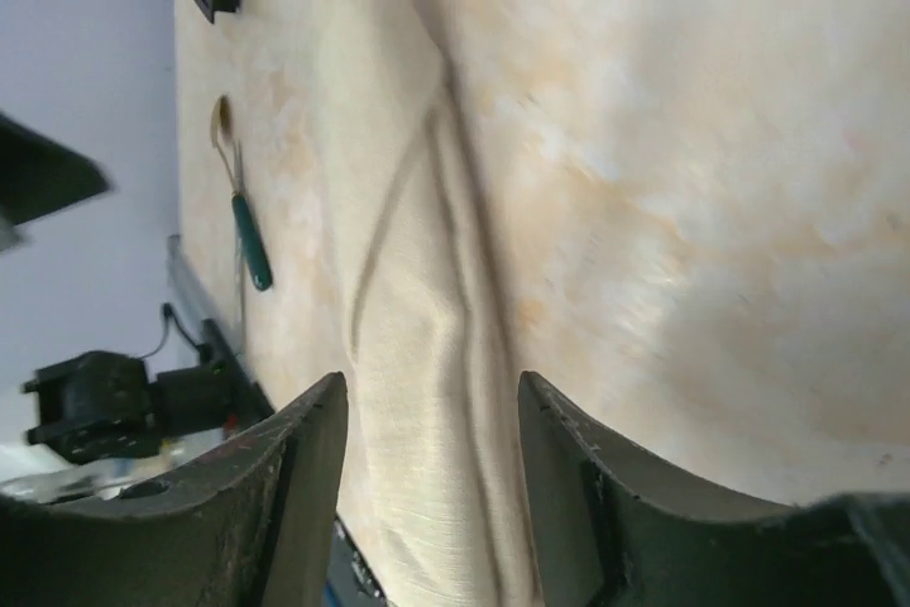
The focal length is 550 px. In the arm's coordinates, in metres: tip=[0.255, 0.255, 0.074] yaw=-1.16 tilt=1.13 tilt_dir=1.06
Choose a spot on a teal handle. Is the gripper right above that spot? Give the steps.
Teal handle: at (252, 243)
Going straight down, the gripper lands at: (565, 361)
Error right in the picture ≈ -0.301 m
Error up in the picture ≈ 0.050 m
Picture right, in the arm's axes = (cos(yaw), sin(yaw)) = (cos(-1.16), sin(-1.16)) = (0.399, -0.917)
Picture up, in the arm's axes = (-sin(yaw), cos(yaw)) = (0.917, 0.399)
Move = error right * picture right + error up * picture up = -0.301 * (0.399, -0.917) + 0.050 * (0.917, 0.399) = (-0.074, 0.296) m
New position = tip + move = (0.255, 0.255) + (-0.074, 0.296) = (0.181, 0.551) m
Length of the move = sqrt((-0.074)^2 + 0.296^2) = 0.305 m
Lined up (within 0.02 m)? 0.305 >= 0.02, so no
